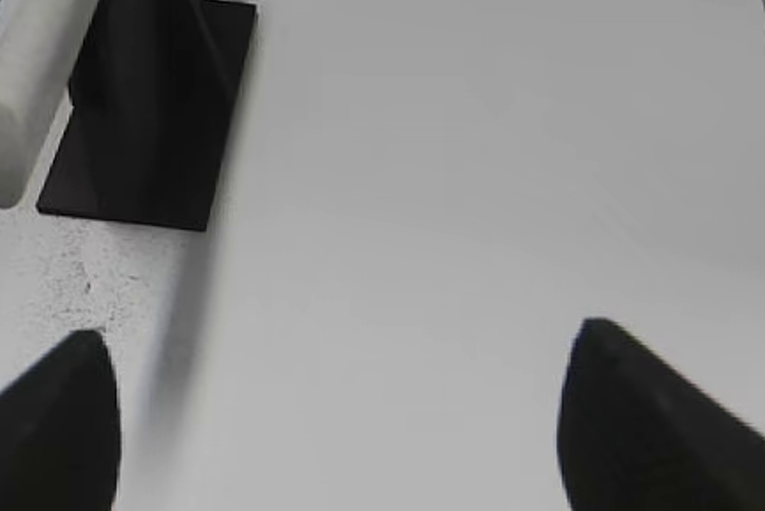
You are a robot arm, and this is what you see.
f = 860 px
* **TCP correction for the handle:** Left: 9 cm; up: 1 cm
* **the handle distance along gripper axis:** 16 cm
